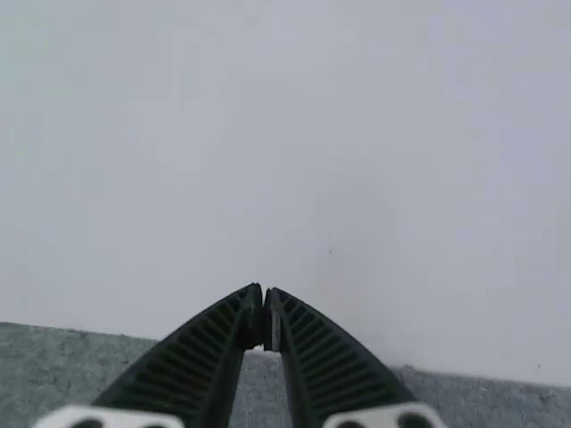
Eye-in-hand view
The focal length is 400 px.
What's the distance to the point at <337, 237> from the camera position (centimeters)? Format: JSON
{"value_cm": 31.3}
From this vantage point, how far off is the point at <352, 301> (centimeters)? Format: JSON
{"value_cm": 35.8}
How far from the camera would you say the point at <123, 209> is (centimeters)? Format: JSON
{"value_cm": 29.9}
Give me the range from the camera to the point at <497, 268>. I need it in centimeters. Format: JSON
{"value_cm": 33.2}
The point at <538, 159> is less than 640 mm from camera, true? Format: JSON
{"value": true}
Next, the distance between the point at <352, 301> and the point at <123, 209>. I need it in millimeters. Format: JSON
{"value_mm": 205}
